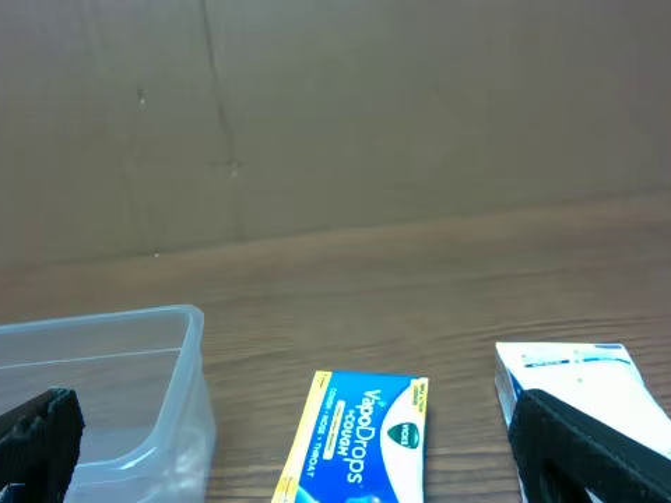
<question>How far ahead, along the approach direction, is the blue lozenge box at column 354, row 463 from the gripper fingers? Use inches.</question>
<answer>The blue lozenge box at column 354, row 463: 4.4in.</answer>
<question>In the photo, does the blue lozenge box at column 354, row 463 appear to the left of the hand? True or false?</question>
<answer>false</answer>
